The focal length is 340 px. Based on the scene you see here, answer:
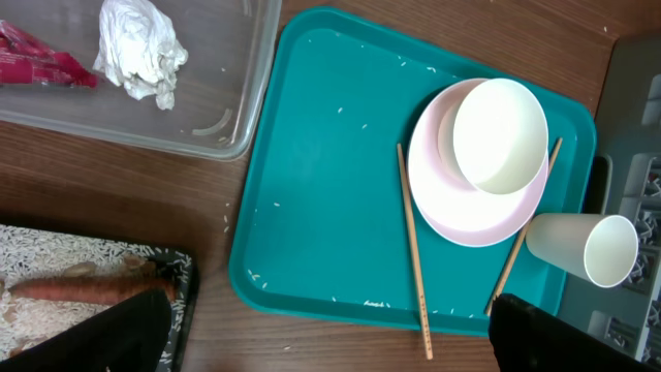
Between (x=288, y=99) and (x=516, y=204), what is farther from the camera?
(x=516, y=204)

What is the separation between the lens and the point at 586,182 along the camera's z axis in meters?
0.424

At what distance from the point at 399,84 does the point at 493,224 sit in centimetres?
19.9

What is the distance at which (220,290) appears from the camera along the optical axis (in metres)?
0.329

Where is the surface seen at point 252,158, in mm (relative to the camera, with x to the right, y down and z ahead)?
(-74, -27, 313)

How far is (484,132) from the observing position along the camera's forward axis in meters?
0.384

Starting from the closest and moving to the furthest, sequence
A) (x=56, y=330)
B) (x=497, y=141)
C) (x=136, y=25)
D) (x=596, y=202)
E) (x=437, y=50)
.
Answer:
(x=136, y=25) → (x=56, y=330) → (x=437, y=50) → (x=497, y=141) → (x=596, y=202)

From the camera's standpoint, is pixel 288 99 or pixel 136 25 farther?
pixel 288 99

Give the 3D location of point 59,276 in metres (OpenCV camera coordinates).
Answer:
(-0.234, 0.076, 0.285)

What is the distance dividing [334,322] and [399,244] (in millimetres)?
111

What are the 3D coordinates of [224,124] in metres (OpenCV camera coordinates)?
(-0.100, -0.059, 0.314)

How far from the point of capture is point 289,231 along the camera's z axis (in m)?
0.340

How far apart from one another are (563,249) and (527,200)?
66 mm

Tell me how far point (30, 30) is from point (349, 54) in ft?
0.897

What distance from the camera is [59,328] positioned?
0.936 feet

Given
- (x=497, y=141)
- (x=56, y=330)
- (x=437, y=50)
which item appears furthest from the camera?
(x=497, y=141)

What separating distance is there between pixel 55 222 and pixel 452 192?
0.390 metres

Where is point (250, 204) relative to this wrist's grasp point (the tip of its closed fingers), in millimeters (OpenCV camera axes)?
(-76, -18, 226)

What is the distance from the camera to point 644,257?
360 millimetres

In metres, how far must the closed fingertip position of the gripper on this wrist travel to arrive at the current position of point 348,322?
0.297

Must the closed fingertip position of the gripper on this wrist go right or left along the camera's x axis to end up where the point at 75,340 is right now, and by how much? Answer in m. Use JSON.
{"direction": "left", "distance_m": 0.047}

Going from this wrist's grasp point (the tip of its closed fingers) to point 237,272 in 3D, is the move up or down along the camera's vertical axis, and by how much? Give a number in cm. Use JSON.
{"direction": "down", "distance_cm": 4.7}

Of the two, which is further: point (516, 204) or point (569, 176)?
point (569, 176)

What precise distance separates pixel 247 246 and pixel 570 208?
404 mm

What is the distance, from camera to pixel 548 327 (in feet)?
0.237

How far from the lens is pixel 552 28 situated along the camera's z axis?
0.413 m

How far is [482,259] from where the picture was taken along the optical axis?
15.96 inches
